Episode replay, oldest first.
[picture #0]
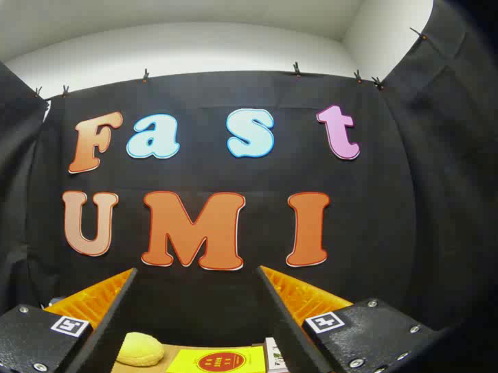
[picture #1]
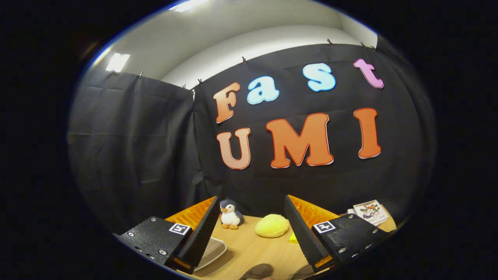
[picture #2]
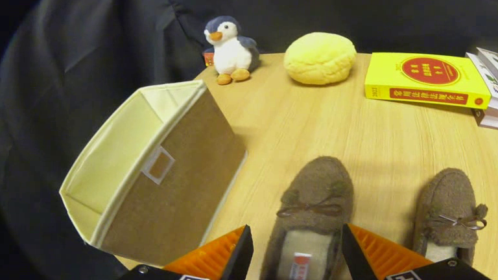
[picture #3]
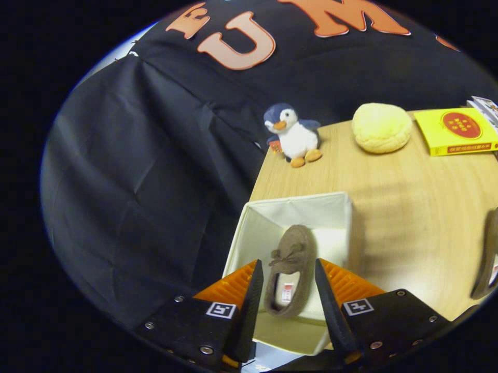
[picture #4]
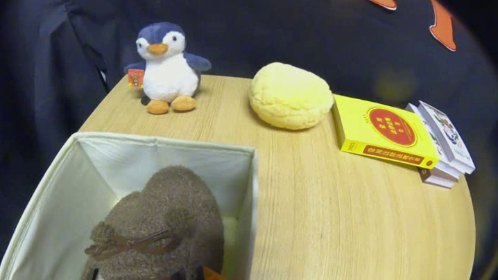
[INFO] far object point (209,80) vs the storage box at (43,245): point (209,80)
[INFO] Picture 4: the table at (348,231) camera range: 32.0 cm
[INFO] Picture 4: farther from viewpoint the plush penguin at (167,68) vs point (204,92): point (204,92)
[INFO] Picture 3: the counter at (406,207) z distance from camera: 23.4 cm
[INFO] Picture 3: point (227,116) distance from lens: 84.3 cm
